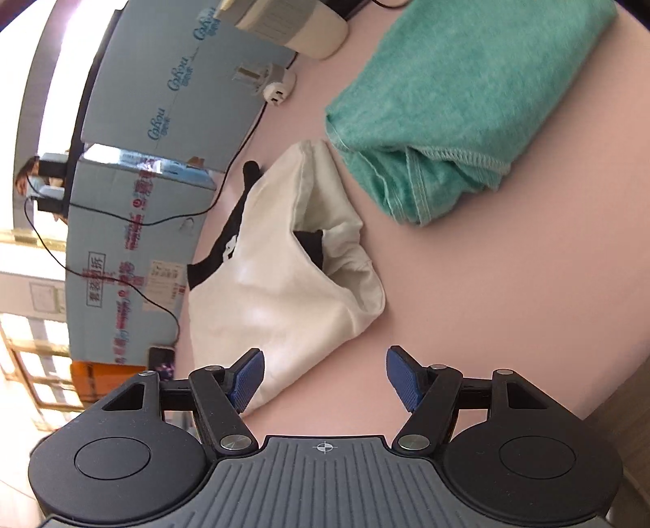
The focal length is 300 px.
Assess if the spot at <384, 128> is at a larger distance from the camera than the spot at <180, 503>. yes
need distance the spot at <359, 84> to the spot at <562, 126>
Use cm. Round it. 15
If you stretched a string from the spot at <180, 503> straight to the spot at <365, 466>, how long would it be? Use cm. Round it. 4
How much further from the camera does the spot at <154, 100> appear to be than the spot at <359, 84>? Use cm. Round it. 15
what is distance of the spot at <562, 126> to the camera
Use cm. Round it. 11
